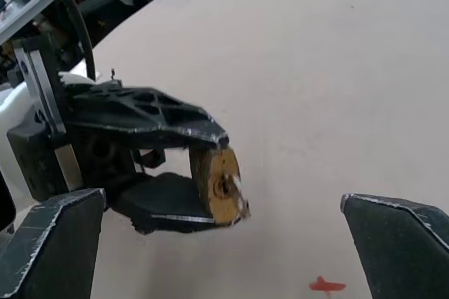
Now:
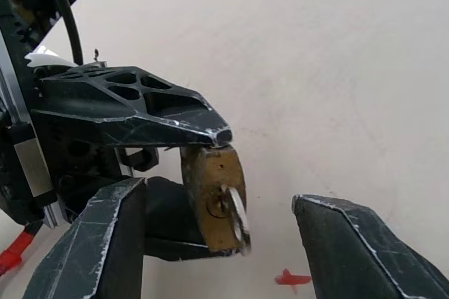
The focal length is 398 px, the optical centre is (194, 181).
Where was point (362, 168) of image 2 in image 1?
hidden
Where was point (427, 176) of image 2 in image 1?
hidden
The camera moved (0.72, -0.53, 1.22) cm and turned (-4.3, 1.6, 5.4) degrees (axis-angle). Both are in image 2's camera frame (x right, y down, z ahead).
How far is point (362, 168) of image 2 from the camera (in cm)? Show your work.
In image 1: hidden, so can't triangulate
Depth ≈ 17.8 cm
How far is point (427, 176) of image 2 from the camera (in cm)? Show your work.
In image 1: hidden, so can't triangulate
Depth ≈ 16.0 cm
